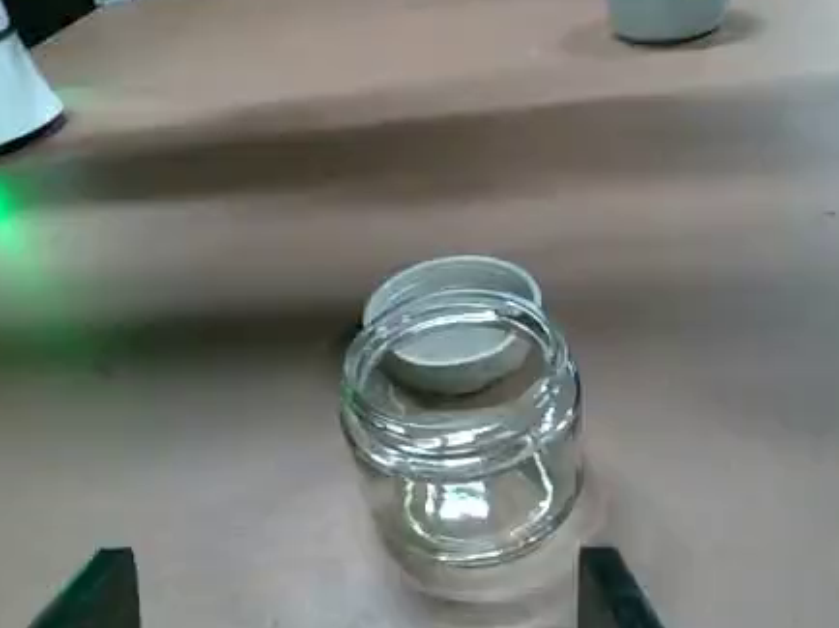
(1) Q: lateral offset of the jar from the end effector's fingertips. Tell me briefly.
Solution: About 1.2 in to the right, I think.
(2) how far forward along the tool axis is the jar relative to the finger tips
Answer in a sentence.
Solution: That'd be 3.1 in.
